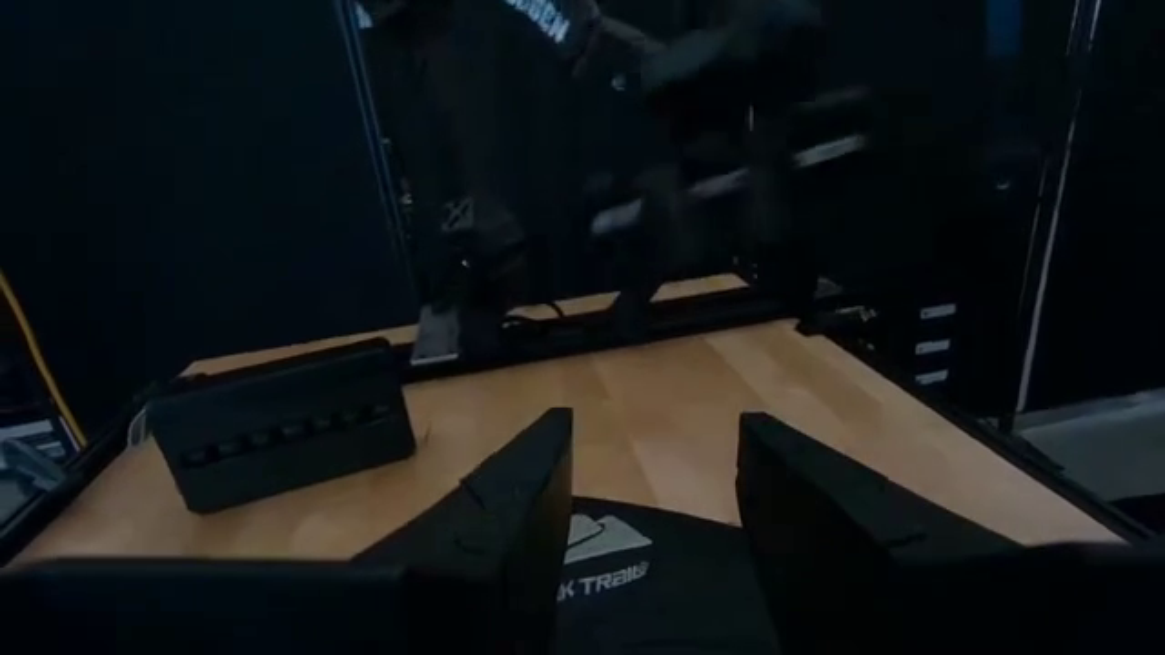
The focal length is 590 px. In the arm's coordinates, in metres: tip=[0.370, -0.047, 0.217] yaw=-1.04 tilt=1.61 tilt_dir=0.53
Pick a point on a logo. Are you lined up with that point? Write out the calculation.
Logo: at (592, 539)
Spot straight below the gripper: below the picture
Error right in the picture ≈ -0.017 m
Error up in the picture ≈ 0.072 m
Picture right, in the arm's axes = (cos(yaw), sin(yaw)) = (cos(-1.04), sin(-1.04)) = (0.506, -0.862)
Picture up, in the arm's axes = (-sin(yaw), cos(yaw)) = (0.862, 0.506)
Move = error right × picture right + error up × picture up = -0.017 × (0.506, -0.862) + 0.072 × (0.862, 0.506) = (0.053, 0.051) m
New position = tip + move = (0.370, -0.047) + (0.053, 0.051) = (0.423, 0.004) m
Distance to move = √(0.053² + 0.051²) = 0.074 m
Lined up (within 0.02 m)? 0.074 ≥ 0.02, so no
